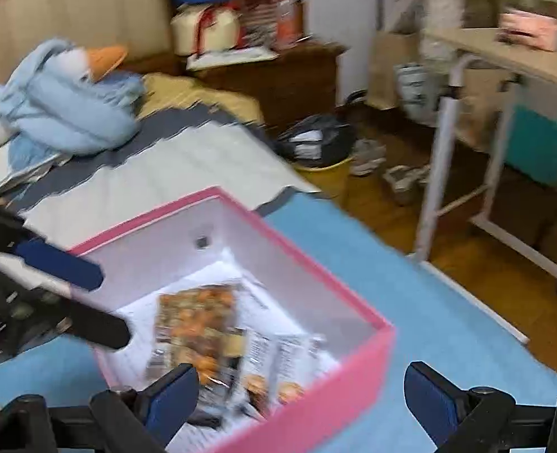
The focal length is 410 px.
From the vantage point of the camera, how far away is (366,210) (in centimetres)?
135.7

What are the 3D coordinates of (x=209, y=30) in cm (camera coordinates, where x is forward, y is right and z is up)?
(110.5, -20.2, 56.8)

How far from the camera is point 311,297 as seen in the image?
0.40 m

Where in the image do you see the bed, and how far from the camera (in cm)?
[170, 167], 75.8 cm

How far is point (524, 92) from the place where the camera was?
1312 mm

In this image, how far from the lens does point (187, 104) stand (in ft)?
3.29

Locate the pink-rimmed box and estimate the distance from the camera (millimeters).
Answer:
[305,421], 294 millimeters

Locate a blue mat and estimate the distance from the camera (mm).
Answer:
[417, 291], 483 mm

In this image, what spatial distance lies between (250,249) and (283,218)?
152mm

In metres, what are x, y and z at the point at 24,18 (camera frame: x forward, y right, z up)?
(0.881, -0.685, 0.581)

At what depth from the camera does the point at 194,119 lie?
3.011 ft

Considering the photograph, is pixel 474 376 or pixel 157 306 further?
pixel 157 306

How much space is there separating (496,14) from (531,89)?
0.32 metres

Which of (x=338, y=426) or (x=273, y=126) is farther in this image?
(x=273, y=126)

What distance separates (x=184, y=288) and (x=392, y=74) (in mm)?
1361

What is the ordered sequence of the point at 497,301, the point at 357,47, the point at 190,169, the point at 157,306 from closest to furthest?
the point at 157,306, the point at 190,169, the point at 497,301, the point at 357,47

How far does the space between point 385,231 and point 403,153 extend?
46.8cm

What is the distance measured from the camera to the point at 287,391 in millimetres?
360

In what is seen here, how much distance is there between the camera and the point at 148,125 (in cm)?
90.2

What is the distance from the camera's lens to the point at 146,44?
3.574ft
